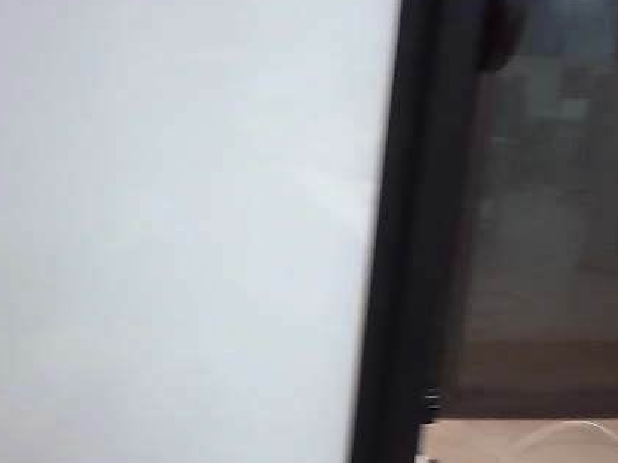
The depth of the point at (388, 178) is 328 millimeters.
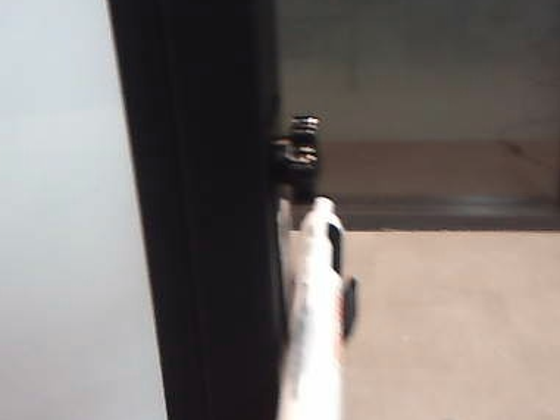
The depth of the point at (469, 9) is 1723 millimeters.
